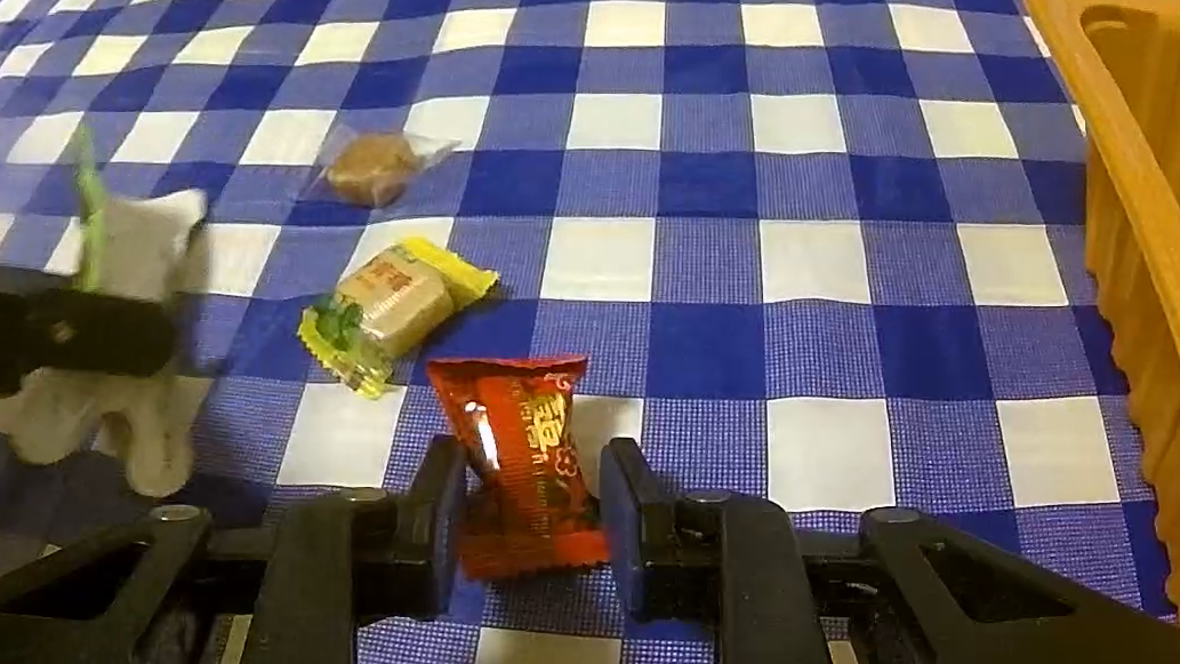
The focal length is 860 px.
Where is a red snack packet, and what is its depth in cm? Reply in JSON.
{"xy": [534, 518], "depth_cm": 13.6}
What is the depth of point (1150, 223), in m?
0.12
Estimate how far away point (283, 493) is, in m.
0.18
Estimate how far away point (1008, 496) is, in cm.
15.5
